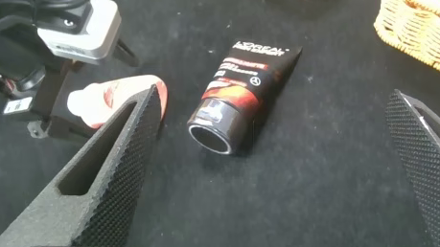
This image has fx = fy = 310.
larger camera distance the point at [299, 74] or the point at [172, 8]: point at [172, 8]
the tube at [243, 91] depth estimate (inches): 10.6
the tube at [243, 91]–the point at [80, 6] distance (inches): 5.3
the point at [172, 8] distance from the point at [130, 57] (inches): 3.9
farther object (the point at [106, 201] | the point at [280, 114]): point at [280, 114]
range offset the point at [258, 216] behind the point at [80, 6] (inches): 1.9
